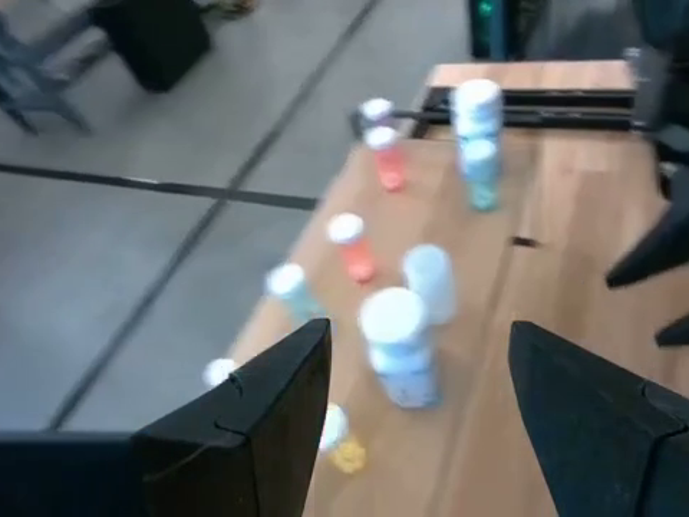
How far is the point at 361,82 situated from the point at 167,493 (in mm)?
2698

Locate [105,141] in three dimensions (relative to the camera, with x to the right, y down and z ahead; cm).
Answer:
(-141.5, -69.6, 289.6)

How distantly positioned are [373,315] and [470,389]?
0.100 metres

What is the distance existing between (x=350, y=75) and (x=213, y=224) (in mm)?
1192

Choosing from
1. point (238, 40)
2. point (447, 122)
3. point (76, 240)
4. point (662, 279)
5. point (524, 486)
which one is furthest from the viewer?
point (238, 40)

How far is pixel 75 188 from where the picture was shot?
2652mm

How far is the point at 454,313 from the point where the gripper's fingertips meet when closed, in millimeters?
252

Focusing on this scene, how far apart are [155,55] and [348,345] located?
310.2 centimetres

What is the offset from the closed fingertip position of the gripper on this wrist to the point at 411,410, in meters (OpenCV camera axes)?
(0.026, 0.084, 0.206)

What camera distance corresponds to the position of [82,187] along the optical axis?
8.669 ft

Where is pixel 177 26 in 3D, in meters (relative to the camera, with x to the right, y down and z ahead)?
(-1.047, -1.463, 3.032)

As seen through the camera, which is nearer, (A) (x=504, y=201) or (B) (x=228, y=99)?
(A) (x=504, y=201)

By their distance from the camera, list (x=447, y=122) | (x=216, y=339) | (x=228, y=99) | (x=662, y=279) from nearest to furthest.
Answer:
(x=662, y=279), (x=447, y=122), (x=216, y=339), (x=228, y=99)

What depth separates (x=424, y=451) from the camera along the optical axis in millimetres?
295

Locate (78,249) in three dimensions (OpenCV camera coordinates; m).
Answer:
(-1.249, -0.043, 2.302)

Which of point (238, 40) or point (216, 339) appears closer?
point (216, 339)

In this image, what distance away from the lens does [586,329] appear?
0.459 m

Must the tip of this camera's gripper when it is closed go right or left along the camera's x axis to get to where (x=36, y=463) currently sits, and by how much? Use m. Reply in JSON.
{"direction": "left", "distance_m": 0.043}

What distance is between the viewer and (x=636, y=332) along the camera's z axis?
1.442 ft

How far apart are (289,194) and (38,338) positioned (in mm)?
1175

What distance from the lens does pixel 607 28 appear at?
2000mm

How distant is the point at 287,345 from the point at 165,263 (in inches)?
82.69

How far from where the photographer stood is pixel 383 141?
1.390ft

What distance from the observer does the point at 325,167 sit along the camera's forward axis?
2.167 metres

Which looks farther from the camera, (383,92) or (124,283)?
(383,92)

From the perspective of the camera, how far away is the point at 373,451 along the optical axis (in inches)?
12.00

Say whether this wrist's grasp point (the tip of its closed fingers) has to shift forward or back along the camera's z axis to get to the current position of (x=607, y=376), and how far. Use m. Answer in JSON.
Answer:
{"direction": "back", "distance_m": 0.036}
